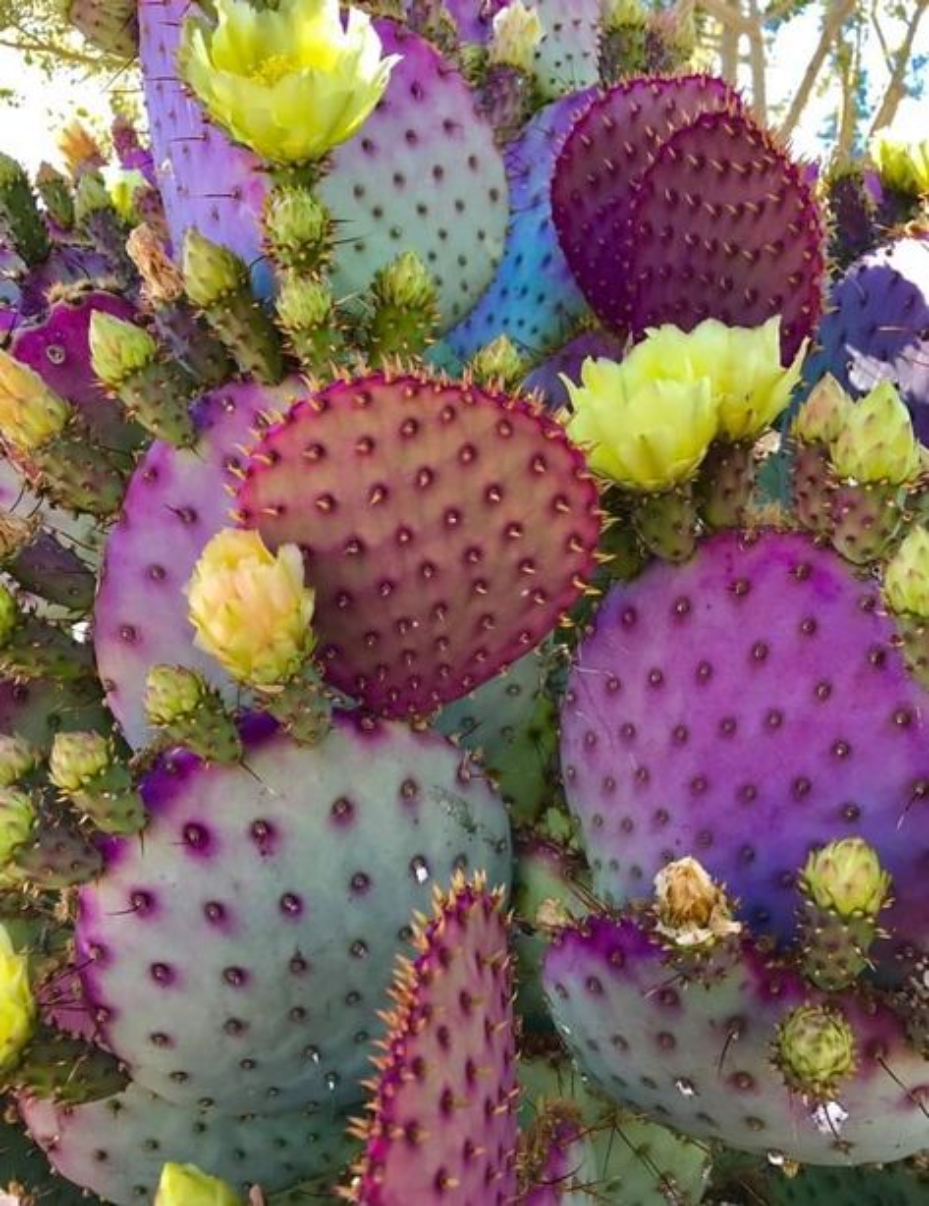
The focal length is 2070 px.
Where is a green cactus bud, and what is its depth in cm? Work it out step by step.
Location: (876, 440)
Endpoints: (869, 482), (888, 382)
Size in the image = √((888 - 869)² + (482 - 382)²) = 102 px
Real size ≈ 4.2 cm
Depth = focal length · real size / size in the image = 2070 · 4.2 / 102 = 85.2 cm
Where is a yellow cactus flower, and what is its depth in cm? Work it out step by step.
Location: (725, 370)
Endpoints: (643, 340), (788, 393)
Size in the image = √((788 - 643)² + (393 - 340)²) = 154 px
Real size ≈ 6.5 cm
Depth = focal length · real size / size in the image = 2070 · 6.5 / 154 = 87.4 cm
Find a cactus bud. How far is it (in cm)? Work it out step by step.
Location: (252, 607)
Endpoints: (226, 529), (277, 684)
Size in the image = √((277 - 226)² + (684 - 529)²) = 163 px
Real size ≈ 6.4 cm
Depth = focal length · real size / size in the image = 2070 · 6.4 / 163 = 81.3 cm
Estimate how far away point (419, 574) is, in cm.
85.7
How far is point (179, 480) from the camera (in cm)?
95.2
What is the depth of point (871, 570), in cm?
85.9
